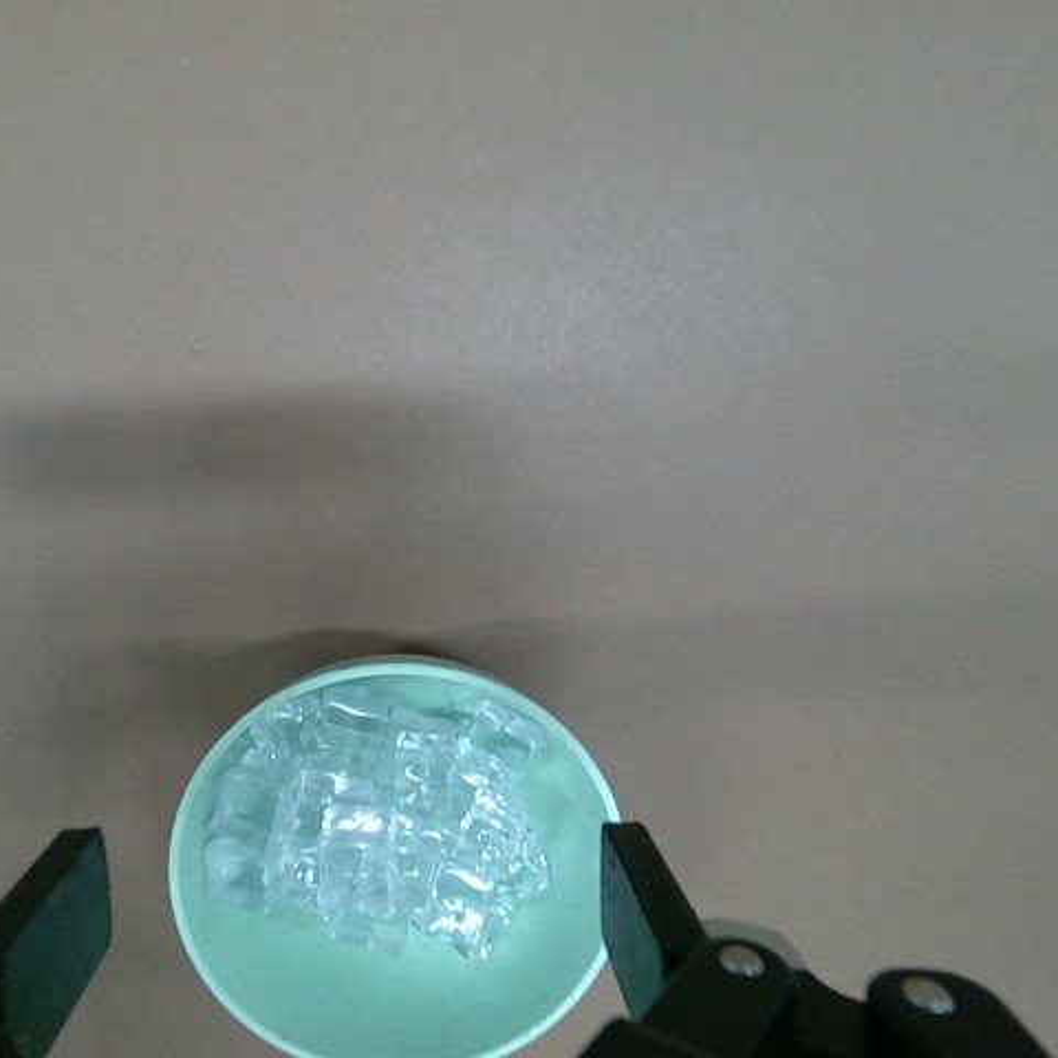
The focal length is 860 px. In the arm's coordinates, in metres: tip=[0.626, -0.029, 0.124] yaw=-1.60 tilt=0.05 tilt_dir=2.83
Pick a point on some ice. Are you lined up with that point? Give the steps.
Ice: at (380, 829)
Where the gripper would land: (380, 644)
Offset right in the image ≈ 0.000 m
Offset up in the image ≈ -0.057 m
Image right, in the arm's axes = (cos(yaw), sin(yaw)) = (cos(-1.60), sin(-1.60)) = (-0.029, -1.000)
Image up, in the arm's axes = (-sin(yaw), cos(yaw)) = (1.000, -0.029)
Move = offset right × image right + offset up × image up = 0.000 × (-0.029, -1.000) + (-0.057) × (1.000, -0.029) = (-0.057, 0.002) m
Target = tip + move = (0.626, -0.029) + (-0.057, 0.002) = (0.569, -0.027) m
Length of the move = √((-0.057)² + 0.002²) = 0.057 m
Lined up (within 0.02 m)? 0.057 ≥ 0.02, so no
